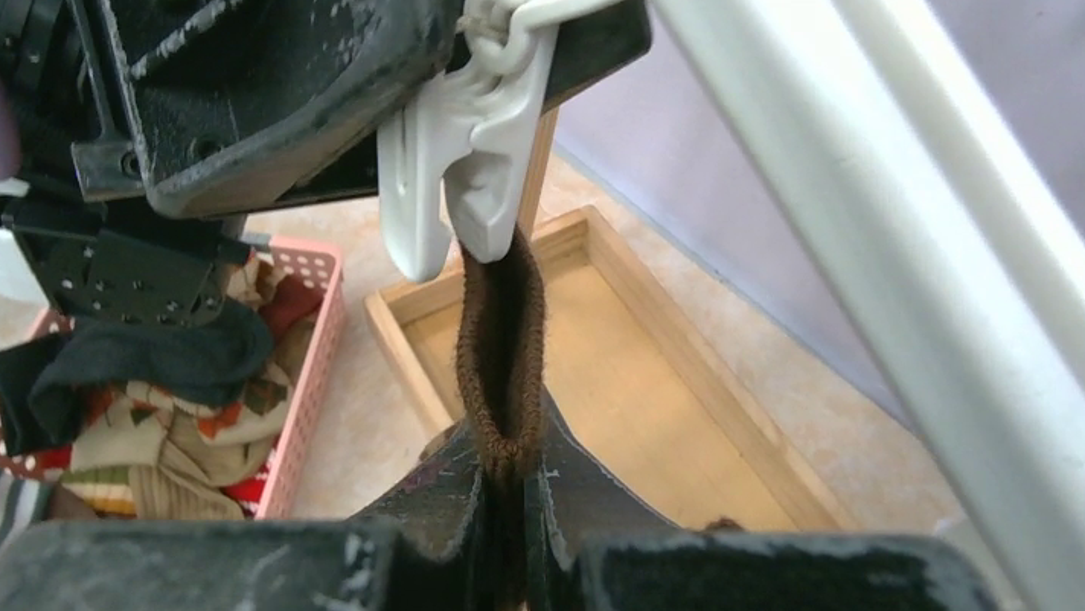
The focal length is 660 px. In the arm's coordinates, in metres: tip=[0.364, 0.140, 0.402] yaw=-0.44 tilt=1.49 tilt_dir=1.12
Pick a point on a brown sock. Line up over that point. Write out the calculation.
Brown sock: at (500, 329)
Going straight down, the gripper lands at: (517, 395)
Error right in the picture ≈ -0.005 m
Error up in the picture ≈ -0.005 m (measured in the arm's xy plane; from this camera angle, the point appears above the landing spot)
Picture right, in the arm's axes = (cos(yaw), sin(yaw)) = (cos(-0.44), sin(-0.44)) = (0.905, -0.426)
Picture up, in the arm's axes = (-sin(yaw), cos(yaw)) = (0.426, 0.905)
Move = error right * picture right + error up * picture up = -0.005 * (0.905, -0.426) + (-0.005) * (0.426, 0.905) = (-0.007, -0.002) m
New position = tip + move = (0.364, 0.140) + (-0.007, -0.002) = (0.357, 0.138) m
Length of the move = sqrt((-0.007)^2 + (-0.002)^2) = 0.007 m
Lined up before the move (within 0.02 m)? 0.007 < 0.02, so yes
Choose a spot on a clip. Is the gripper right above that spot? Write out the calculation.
Clip: at (456, 140)
Going straight down, the gripper lands at: (517, 395)
Error right in the picture ≈ -0.015 m
Error up in the picture ≈ -0.004 m
Picture right, in the arm's axes = (cos(yaw), sin(yaw)) = (cos(-0.44), sin(-0.44)) = (0.905, -0.426)
Picture up, in the arm's axes = (-sin(yaw), cos(yaw)) = (0.426, 0.905)
Move = error right * picture right + error up * picture up = -0.015 * (0.905, -0.426) + (-0.004) * (0.426, 0.905) = (-0.015, 0.003) m
New position = tip + move = (0.364, 0.140) + (-0.015, 0.003) = (0.349, 0.143) m
Length of the move = sqrt((-0.015)^2 + 0.003^2) = 0.015 m
Lined up (within 0.02 m)? 0.015 < 0.02, so yes
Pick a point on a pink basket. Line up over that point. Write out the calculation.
Pink basket: at (308, 261)
Going straight down, the gripper lands at: (517, 395)
Error right in the picture ≈ -0.151 m
Error up in the picture ≈ 0.283 m
Picture right, in the arm's axes = (cos(yaw), sin(yaw)) = (cos(-0.44), sin(-0.44)) = (0.905, -0.426)
Picture up, in the arm's axes = (-sin(yaw), cos(yaw)) = (0.426, 0.905)
Move = error right * picture right + error up * picture up = -0.151 * (0.905, -0.426) + 0.283 * (0.426, 0.905) = (-0.016, 0.320) m
New position = tip + move = (0.364, 0.140) + (-0.016, 0.320) = (0.348, 0.460) m
Length of the move = sqrt((-0.016)^2 + 0.320^2) = 0.320 m
Lined up before the move (within 0.02 m)? 0.320 >= 0.02, so no
